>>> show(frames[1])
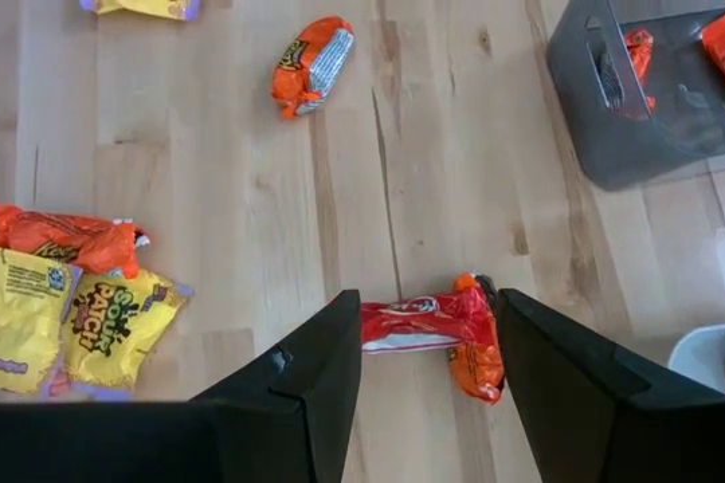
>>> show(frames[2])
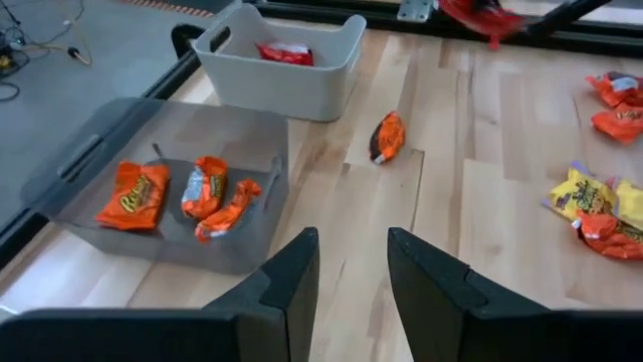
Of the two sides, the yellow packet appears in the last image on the right.
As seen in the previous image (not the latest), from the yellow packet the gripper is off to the right.
